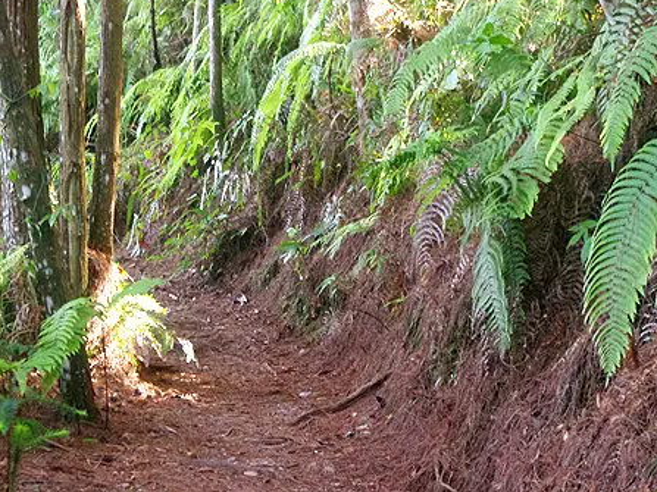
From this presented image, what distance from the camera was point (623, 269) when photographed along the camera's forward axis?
10.9ft

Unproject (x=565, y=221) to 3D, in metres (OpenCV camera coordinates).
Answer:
(1.15, -0.12, 4.45)

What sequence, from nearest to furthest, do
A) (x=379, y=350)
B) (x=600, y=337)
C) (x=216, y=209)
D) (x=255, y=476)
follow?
1. (x=600, y=337)
2. (x=255, y=476)
3. (x=379, y=350)
4. (x=216, y=209)

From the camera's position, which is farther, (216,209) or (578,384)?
(216,209)

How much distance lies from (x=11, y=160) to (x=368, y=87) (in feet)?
9.88

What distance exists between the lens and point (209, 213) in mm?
9413

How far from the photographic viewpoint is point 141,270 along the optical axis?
9.49m

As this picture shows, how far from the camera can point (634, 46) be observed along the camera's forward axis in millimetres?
3700

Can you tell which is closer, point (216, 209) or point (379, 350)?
point (379, 350)

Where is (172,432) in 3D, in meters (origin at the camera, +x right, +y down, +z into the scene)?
(-0.90, 1.08, 5.32)

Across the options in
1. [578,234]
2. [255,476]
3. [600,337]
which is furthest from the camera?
[255,476]

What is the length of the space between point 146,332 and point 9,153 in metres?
1.49

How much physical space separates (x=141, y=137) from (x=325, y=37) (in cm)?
394

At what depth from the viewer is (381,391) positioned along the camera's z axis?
18.5 ft

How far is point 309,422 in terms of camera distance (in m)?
5.69

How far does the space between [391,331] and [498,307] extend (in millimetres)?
1737

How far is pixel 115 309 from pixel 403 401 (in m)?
1.79

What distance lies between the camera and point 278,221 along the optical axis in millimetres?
8649

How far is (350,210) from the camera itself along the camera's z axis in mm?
7257

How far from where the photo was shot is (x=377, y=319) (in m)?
6.21

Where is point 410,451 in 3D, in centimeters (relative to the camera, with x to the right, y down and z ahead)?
(43, 108, 486)

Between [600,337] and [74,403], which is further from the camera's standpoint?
[74,403]

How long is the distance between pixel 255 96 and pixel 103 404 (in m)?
4.99
